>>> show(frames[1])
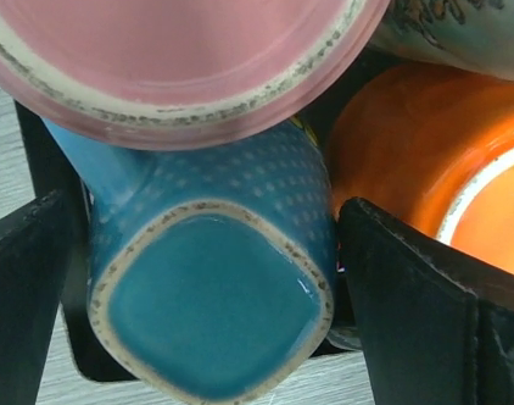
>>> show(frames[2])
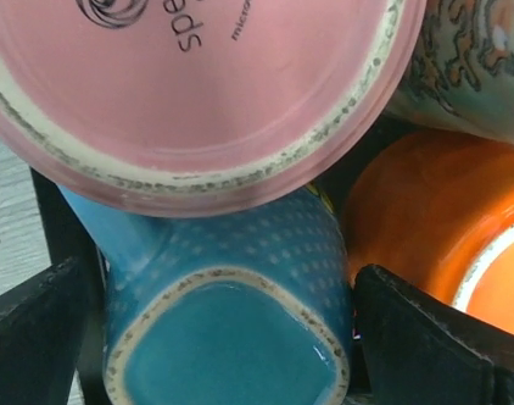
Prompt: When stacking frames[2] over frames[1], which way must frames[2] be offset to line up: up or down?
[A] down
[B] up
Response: B

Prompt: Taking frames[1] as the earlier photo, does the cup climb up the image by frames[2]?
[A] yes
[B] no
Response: B

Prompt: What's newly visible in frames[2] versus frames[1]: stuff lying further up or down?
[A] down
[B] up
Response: B

